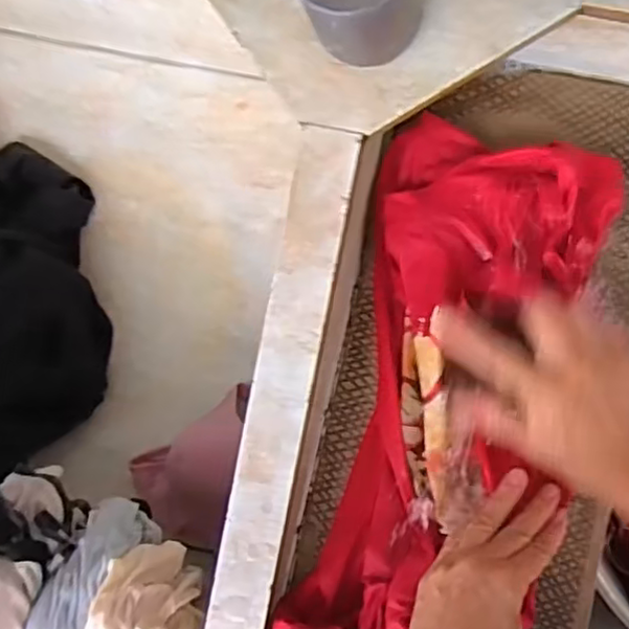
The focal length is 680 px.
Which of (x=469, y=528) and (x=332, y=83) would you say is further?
(x=332, y=83)

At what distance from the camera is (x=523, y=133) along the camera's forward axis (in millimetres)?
514

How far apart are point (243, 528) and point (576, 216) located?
1.021 feet

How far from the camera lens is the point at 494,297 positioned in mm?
446

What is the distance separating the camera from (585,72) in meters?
0.489

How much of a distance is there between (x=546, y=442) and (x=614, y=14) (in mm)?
267

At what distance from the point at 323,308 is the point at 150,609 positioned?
21.9 centimetres

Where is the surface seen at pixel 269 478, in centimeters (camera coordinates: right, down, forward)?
(-2.7, 10.7, 43.7)

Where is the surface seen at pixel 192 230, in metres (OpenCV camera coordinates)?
(-0.111, -0.075, 0.710)

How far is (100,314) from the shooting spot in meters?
0.700

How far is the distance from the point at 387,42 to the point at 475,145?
10.3 centimetres

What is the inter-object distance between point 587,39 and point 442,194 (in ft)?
0.473

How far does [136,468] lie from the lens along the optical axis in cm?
67.5

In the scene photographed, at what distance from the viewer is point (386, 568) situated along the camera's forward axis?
0.434m

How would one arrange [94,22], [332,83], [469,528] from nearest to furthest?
[469,528], [332,83], [94,22]

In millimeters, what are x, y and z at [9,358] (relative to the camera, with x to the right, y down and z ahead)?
(-246, 43, 620)

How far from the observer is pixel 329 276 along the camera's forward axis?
44.5 centimetres

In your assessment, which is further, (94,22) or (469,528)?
(94,22)

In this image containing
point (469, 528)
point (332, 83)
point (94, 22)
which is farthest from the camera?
point (94, 22)

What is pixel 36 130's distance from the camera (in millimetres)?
763

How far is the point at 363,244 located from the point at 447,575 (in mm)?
243

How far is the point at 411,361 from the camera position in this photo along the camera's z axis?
1.551ft

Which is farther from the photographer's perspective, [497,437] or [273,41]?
[273,41]
